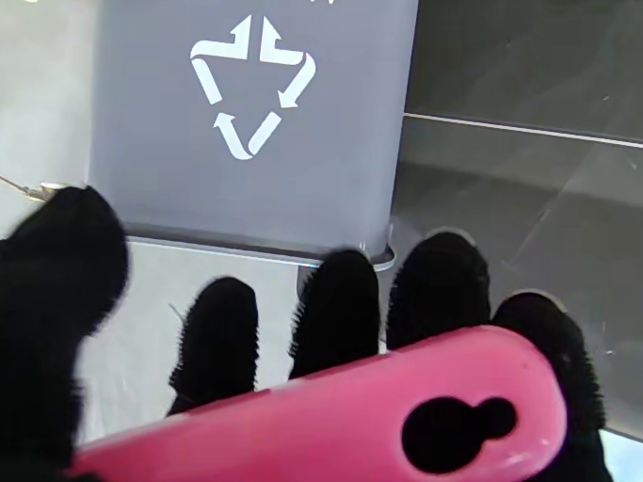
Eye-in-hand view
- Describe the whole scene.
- Black, fuzzy-looking fingers are around a smooth pink object that has a dark keyhole-shaped opening. Behind them is a grey bin marked with a white recycling symbol made of arrows. The bin is on a tiled floor, with darker tiles or shadow to the right.
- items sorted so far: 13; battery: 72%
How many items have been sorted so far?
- So far, 13 items have been sorted.
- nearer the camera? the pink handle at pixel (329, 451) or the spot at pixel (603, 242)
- The pink handle at pixel (329, 451).
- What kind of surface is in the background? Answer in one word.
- Tile
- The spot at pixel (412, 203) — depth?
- Roughly 500 millimeters.
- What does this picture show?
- A black gripper with several fingers holds a pink object with a hole near its end, in front of a grey bin with a recycling symbol.
